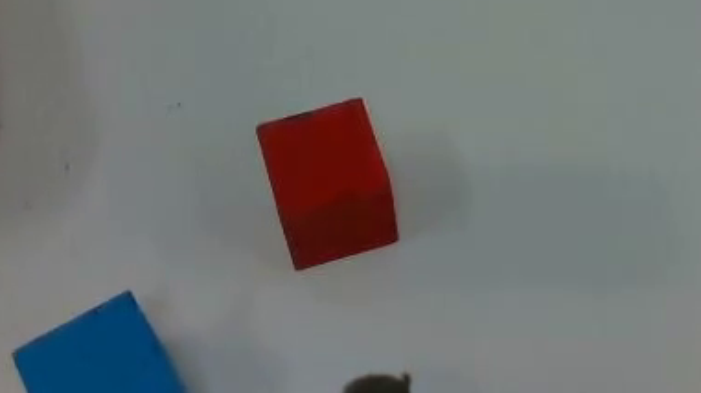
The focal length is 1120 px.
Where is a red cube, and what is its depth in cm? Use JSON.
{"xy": [326, 182], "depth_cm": 46.9}
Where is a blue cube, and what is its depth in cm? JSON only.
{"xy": [107, 390], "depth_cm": 41.9}
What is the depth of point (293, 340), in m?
0.481
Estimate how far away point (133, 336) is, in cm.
43.2
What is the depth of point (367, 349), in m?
0.477
